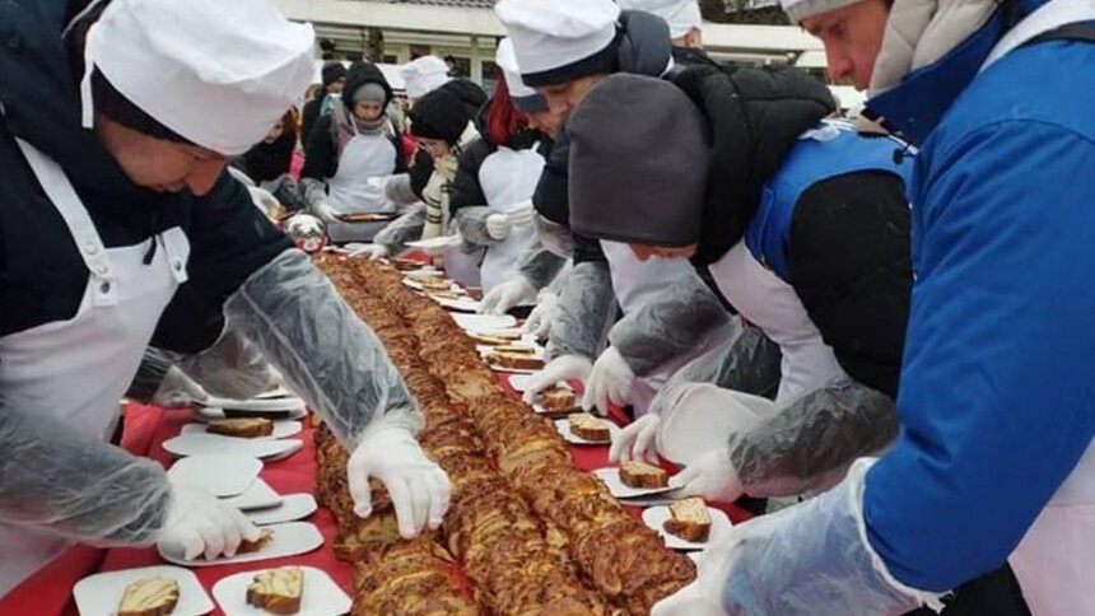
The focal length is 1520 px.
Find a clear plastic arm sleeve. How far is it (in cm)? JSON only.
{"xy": [320, 346], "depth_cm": 214.1}
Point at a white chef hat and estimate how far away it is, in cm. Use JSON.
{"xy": [517, 83], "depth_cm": 330.9}
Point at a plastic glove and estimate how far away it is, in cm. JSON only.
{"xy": [399, 479], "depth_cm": 199.9}
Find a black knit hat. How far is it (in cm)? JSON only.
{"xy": [638, 163], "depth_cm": 202.8}
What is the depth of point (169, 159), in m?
1.890
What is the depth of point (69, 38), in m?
1.851
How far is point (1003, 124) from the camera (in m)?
1.411
